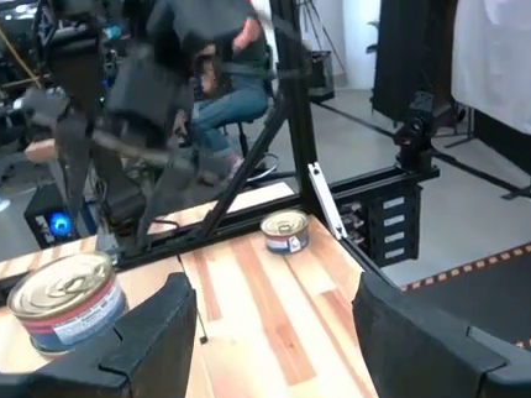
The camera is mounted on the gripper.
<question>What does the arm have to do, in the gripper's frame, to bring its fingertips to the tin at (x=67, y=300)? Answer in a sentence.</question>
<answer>Your fingertips get to the tin at (x=67, y=300) if you move the hand 14.1 cm left, 10.2 cm down and 17.0 cm forward.</answer>
